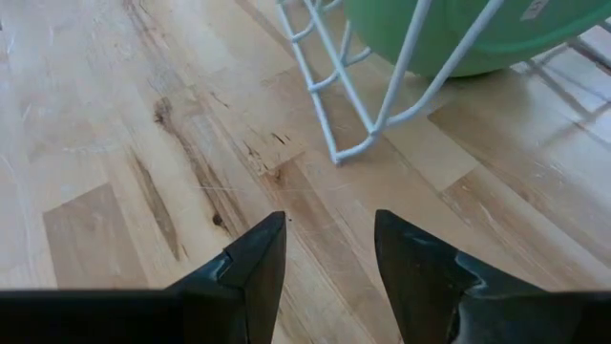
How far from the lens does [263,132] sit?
24.0cm

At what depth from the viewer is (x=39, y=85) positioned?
280mm

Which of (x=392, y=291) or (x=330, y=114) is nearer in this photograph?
(x=392, y=291)

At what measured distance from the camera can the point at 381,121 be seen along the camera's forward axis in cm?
22.1

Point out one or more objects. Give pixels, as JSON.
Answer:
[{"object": "green plate", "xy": [449, 34]}]

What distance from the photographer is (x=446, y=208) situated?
0.20 meters

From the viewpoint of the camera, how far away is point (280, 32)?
0.31 meters

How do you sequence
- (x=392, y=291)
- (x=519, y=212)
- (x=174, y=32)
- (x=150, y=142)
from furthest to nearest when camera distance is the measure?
(x=174, y=32), (x=150, y=142), (x=519, y=212), (x=392, y=291)

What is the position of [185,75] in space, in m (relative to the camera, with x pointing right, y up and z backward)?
(-0.108, 0.089, -0.280)

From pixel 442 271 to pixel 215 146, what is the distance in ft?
0.65

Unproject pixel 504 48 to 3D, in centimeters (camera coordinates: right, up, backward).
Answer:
(12.6, 7.8, -19.2)

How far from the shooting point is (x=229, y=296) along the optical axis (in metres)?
0.05

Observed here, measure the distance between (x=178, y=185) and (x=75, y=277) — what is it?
0.263ft

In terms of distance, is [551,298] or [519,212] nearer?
[551,298]

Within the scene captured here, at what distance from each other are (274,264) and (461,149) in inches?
7.57

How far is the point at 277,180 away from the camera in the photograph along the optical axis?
0.22 m

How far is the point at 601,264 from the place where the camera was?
17.8 cm

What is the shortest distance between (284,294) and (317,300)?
1.9cm
